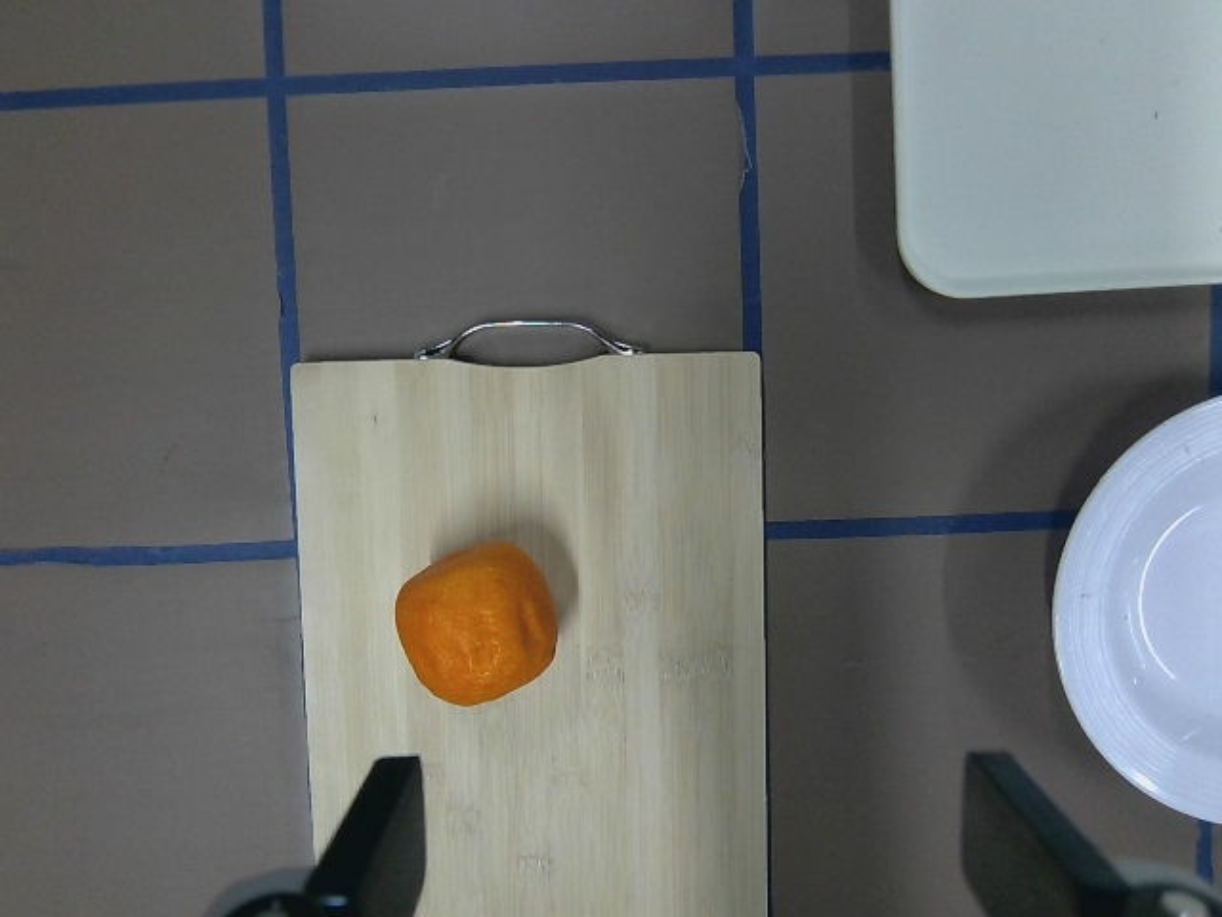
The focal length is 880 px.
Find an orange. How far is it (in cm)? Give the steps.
Position in the image: (478, 612)
Endpoints: (407, 652), (551, 595)
Span in the image = sqrt((551 - 407)^2 + (652 - 595)^2) = 155 px
Real span: about 7.1 cm
Distance = focal length * real span / span in the image = 880 * 7.1 / 155 = 40.3 cm
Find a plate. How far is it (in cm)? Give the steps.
Position in the image: (1138, 577)
Endpoints: (1137, 444), (1137, 786)
Span in the image = 786 - 444 = 342 px
Real span: about 17.3 cm
Distance = focal length * real span / span in the image = 880 * 17.3 / 342 = 44.5 cm
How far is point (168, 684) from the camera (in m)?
0.473
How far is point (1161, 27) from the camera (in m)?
0.434
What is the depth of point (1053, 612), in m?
0.436
